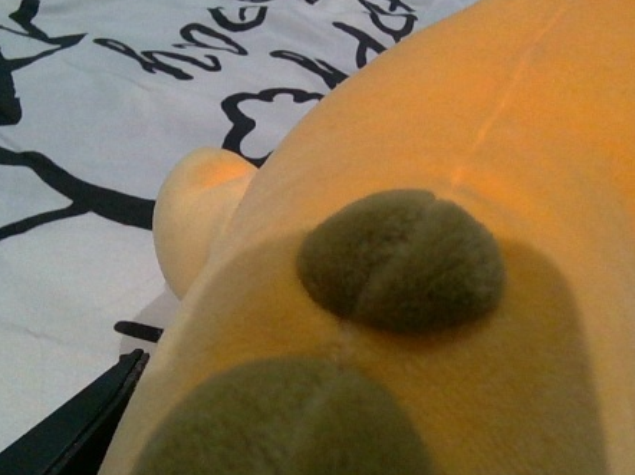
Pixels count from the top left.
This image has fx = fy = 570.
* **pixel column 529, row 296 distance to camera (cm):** 7.0
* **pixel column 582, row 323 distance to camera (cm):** 7.2
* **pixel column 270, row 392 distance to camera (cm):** 6.2
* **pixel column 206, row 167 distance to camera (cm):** 17.7
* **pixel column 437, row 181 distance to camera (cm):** 7.9
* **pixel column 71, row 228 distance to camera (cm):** 20.9
